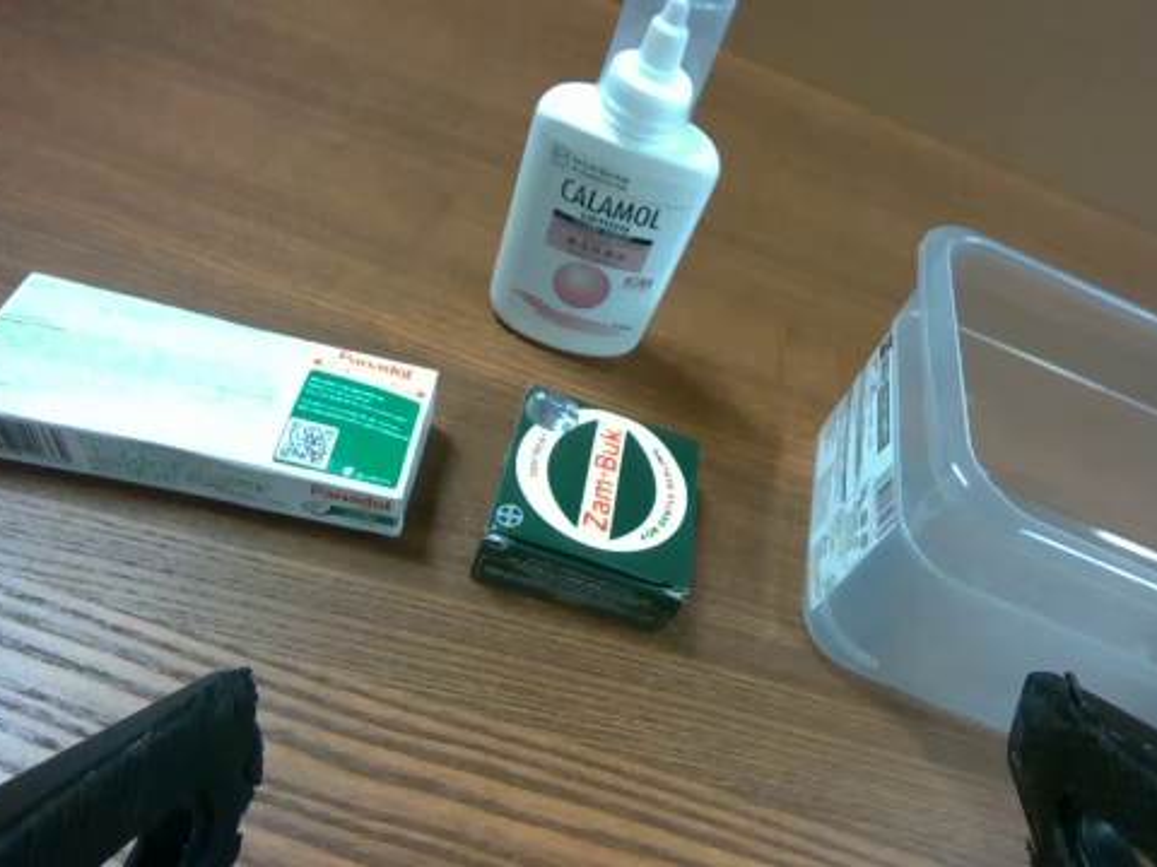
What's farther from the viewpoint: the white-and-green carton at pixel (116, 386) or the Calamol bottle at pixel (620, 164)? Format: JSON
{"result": "Calamol bottle"}

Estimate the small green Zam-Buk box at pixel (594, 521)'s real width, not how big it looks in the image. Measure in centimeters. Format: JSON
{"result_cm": 6.0}

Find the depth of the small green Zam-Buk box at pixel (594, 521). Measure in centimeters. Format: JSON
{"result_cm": 23.2}

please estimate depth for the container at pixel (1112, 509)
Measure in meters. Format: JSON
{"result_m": 0.334}

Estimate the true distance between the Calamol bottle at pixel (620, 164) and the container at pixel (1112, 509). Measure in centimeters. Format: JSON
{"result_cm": 25.6}

